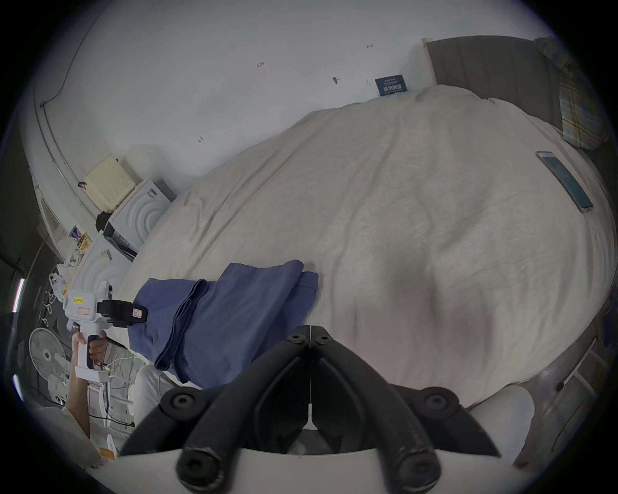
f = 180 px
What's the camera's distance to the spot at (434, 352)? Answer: ~0.114 meters.
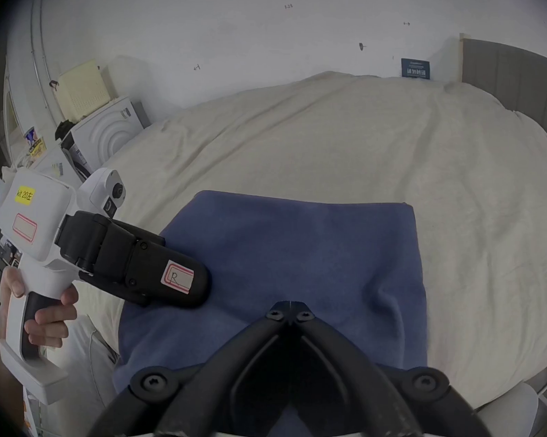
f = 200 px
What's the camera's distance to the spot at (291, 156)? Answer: ~0.295 meters.
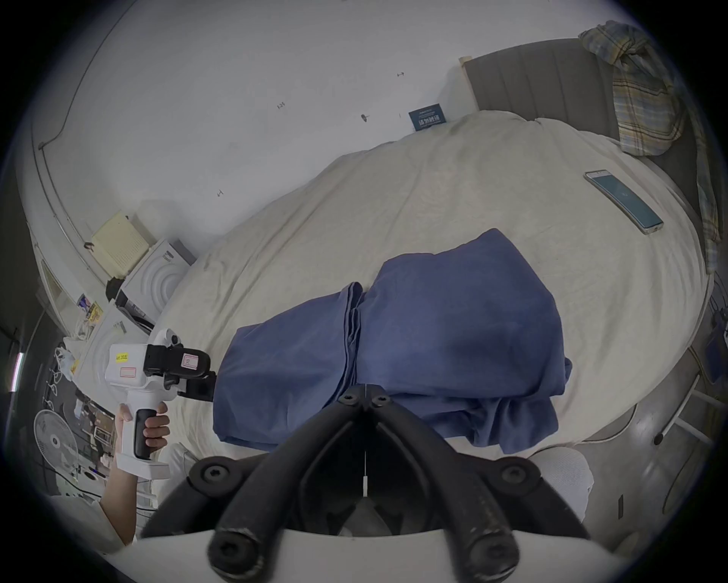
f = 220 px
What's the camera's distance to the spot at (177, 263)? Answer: ~1.205 meters.
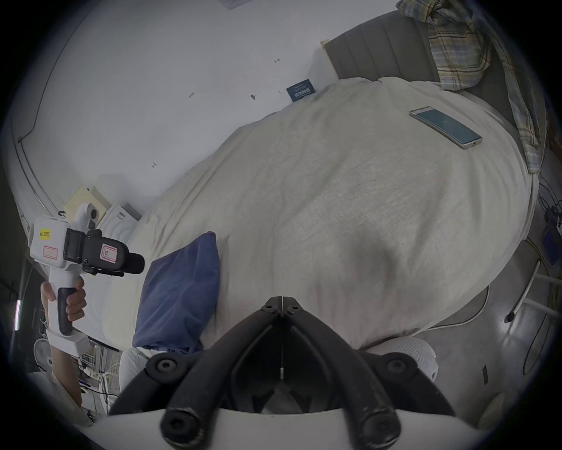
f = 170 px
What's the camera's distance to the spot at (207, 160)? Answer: ~0.898 meters.
